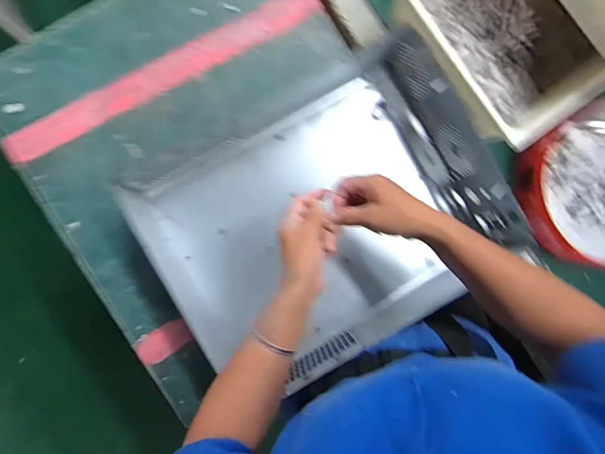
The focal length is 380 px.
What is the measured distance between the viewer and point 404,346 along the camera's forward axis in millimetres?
438

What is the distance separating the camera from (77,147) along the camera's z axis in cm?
54.8

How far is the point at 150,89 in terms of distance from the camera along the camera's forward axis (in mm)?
563

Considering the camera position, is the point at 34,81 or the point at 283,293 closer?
the point at 283,293

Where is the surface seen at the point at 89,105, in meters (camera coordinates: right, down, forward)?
(-0.315, -0.179, 0.555)

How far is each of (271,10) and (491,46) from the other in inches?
12.91

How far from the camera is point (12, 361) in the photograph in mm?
1326

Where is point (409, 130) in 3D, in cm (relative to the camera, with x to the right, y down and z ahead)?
(16.5, -15.0, 58.0)

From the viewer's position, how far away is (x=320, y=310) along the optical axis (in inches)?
22.02

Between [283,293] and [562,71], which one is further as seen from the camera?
[562,71]

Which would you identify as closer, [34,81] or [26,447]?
[34,81]

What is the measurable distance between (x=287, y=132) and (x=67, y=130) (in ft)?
1.053

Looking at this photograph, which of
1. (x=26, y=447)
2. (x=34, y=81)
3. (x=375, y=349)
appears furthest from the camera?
(x=26, y=447)

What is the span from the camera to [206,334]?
447 mm

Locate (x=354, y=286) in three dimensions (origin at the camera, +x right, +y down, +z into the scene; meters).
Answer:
(0.078, 0.090, 0.563)

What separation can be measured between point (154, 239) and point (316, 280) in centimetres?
21.3

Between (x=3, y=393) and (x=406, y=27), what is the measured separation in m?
1.682

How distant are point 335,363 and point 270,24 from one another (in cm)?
49.0

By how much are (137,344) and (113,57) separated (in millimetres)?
420

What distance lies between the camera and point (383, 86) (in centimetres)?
57.6

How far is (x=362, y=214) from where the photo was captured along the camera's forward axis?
0.412 meters

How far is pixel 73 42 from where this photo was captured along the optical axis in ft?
1.756

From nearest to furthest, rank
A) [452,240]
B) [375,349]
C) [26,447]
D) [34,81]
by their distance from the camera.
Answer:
[452,240] → [375,349] → [34,81] → [26,447]
